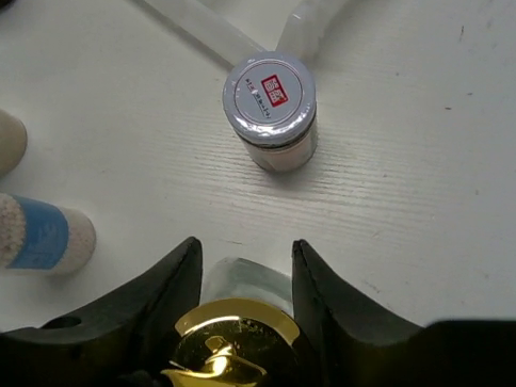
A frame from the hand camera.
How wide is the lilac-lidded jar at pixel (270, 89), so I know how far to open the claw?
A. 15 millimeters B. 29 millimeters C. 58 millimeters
C
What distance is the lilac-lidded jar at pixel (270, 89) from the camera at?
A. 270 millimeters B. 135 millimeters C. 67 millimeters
A
